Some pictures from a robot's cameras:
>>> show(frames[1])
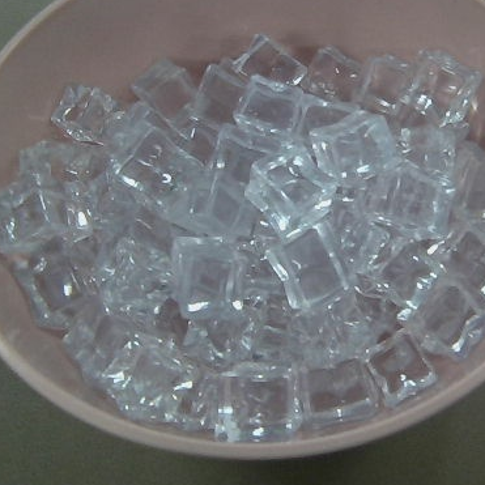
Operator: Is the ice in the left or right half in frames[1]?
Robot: right
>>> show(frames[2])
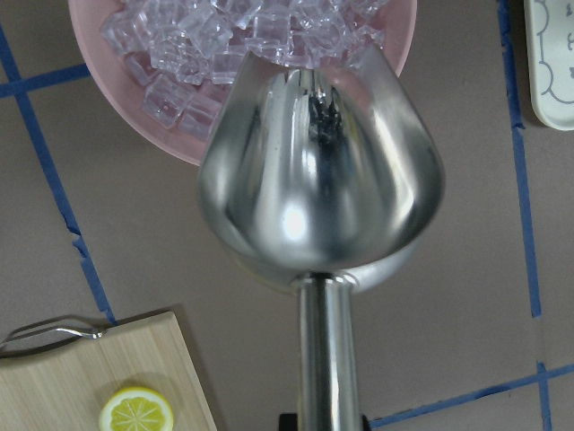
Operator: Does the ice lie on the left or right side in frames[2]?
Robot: left
